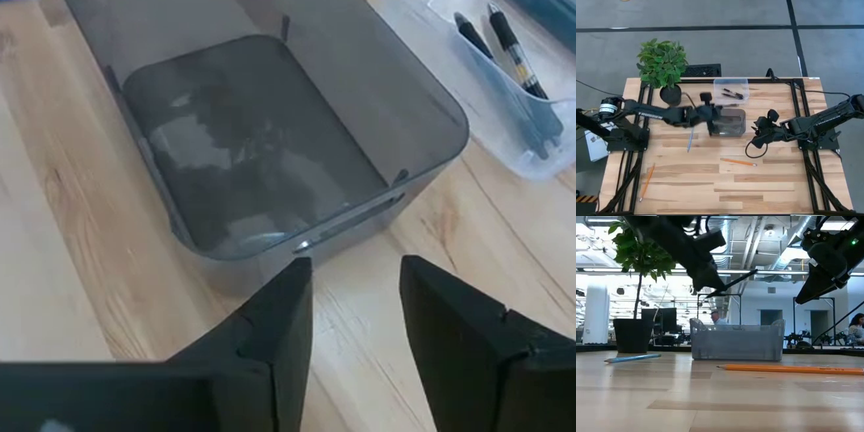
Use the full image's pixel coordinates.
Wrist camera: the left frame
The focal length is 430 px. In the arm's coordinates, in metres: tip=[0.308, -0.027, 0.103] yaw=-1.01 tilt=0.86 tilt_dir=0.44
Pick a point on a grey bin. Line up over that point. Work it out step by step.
Grey bin: pixel (276, 130)
Going straight down, the gripper lands at: (305, 351)
Error right in the picture ≈ -0.020 m
Error up in the picture ≈ 0.138 m
Picture right, in the arm's axes = (cos(yaw), sin(yaw)) = (cos(-1.01), sin(-1.01)) = (0.532, -0.847)
Picture up, in the arm's axes = (-sin(yaw), cos(yaw)) = (0.847, 0.532)
Move = error right × picture right + error up × picture up = -0.020 × (0.532, -0.847) + 0.138 × (0.847, 0.532) = (0.106, 0.090) m
Goal = tip + move = (0.308, -0.027) + (0.106, 0.090) = (0.414, 0.063) m
Length of the move = √(0.106² + 0.090²) = 0.139 m
Lined up already (within 0.02 m)? 0.139 ≥ 0.02, so no
